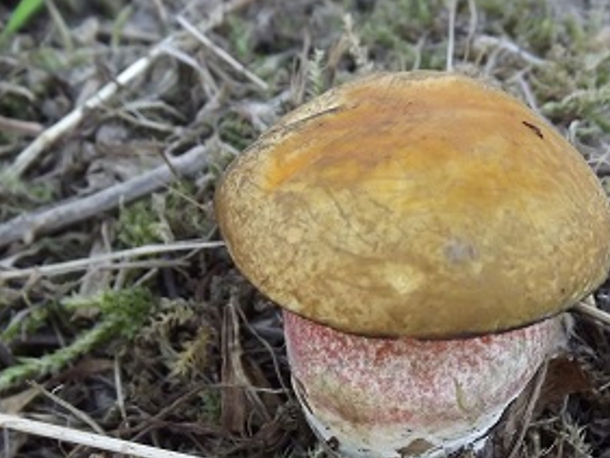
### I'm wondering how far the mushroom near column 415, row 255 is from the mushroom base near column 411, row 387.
34 millimetres.

